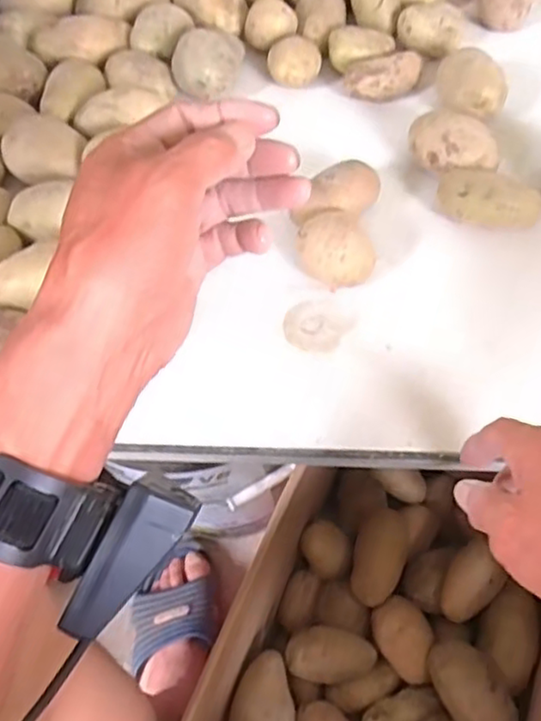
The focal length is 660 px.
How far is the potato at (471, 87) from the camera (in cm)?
60.1
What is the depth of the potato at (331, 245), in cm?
51.6
